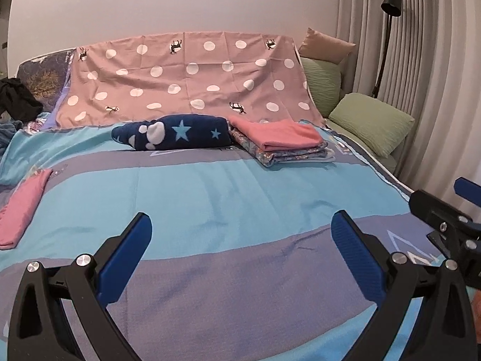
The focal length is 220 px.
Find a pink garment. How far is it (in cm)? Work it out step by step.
Location: (285, 134)
Edge pixels: (242, 133), (321, 138)
Apparent size = sqrt((321 - 242)^2 + (138 - 133)^2) = 79 px
Actual size: about 20.9 cm
Depth = focal length * actual size / apparent size = 220 * 20.9 / 79 = 58.2 cm
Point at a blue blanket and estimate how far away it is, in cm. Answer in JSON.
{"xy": [242, 285], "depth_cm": 22.7}
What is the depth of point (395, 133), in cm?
88.4
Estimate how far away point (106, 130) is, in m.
0.659
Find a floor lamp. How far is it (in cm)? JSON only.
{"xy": [391, 4], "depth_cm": 73.8}
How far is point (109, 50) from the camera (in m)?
0.982
